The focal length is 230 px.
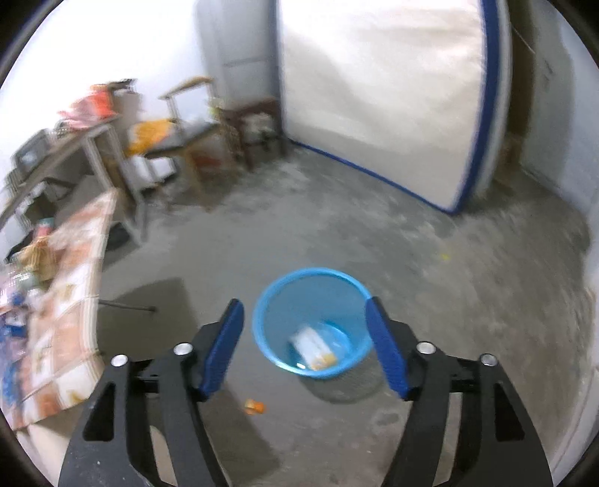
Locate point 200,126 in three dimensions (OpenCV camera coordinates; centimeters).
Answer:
(-62.0, -70.9, 112.8)

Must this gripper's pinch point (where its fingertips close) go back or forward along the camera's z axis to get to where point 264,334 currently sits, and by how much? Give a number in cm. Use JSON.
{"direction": "forward", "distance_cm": 31.8}

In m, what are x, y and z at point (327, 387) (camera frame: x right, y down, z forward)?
(0.056, 0.369, 0.521)

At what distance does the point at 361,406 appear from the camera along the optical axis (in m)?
0.470

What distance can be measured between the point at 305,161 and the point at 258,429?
1419 mm

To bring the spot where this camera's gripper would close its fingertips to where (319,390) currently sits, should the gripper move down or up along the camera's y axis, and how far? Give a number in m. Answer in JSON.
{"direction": "down", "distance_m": 0.340}

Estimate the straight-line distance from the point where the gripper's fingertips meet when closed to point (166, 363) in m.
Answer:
0.083

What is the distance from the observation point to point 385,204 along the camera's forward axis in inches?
40.18

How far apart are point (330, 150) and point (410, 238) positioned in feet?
2.744

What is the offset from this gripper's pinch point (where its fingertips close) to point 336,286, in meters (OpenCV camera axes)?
(0.071, 0.059, 0.418)

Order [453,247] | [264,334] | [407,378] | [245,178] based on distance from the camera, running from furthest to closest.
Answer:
1. [245,178]
2. [453,247]
3. [264,334]
4. [407,378]

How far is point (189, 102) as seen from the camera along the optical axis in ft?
5.588

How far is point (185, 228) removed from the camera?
3.550ft

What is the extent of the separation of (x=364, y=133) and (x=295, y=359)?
43.86 inches

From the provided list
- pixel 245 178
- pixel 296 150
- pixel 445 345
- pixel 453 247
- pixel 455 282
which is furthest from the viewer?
pixel 296 150

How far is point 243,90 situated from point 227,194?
3.090 ft

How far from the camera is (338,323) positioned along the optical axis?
0.612 meters

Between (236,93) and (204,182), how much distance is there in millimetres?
762

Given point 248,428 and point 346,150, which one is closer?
point 248,428

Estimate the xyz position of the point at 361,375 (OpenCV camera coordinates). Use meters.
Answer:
(0.147, 0.343, 0.532)

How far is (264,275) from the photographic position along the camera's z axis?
32.11 inches

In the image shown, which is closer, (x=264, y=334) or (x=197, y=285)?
(x=264, y=334)

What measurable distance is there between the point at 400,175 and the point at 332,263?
621 millimetres

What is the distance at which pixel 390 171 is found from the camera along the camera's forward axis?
110.4 centimetres

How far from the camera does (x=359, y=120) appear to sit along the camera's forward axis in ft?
3.583

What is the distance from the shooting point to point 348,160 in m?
1.313

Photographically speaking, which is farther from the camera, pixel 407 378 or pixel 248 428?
pixel 248 428
